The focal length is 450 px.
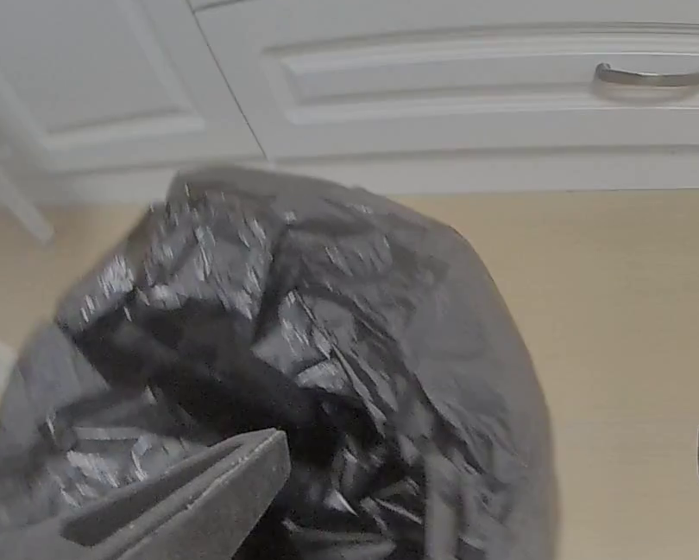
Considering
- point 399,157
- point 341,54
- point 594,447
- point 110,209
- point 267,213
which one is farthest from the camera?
point 110,209

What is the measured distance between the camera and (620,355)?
0.345m

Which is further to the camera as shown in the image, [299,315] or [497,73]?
[497,73]

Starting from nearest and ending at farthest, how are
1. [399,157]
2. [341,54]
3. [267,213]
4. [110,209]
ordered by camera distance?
[267,213] < [341,54] < [399,157] < [110,209]

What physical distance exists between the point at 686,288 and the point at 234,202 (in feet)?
1.315

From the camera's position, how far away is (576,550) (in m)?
0.284

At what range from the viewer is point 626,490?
291 millimetres

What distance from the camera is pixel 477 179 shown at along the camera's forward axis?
46.5 centimetres

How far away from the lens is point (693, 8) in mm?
229

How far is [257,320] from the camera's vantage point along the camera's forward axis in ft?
0.675

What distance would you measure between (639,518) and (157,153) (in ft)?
2.040

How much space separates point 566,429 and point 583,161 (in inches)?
10.46

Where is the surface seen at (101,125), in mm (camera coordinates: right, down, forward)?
(-317, -176, 526)

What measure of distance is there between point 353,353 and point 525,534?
97 mm

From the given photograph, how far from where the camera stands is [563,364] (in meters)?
0.361

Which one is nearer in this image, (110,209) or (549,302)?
(549,302)

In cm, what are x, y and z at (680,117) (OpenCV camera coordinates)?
(29.8, -14.5, 31.5)

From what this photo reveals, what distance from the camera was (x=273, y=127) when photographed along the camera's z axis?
462mm

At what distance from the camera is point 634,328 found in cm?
35.1

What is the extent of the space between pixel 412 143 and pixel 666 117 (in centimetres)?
25.2

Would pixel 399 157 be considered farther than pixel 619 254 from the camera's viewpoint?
Yes

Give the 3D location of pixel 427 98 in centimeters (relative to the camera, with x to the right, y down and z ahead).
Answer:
(6.6, -16.5, 38.3)
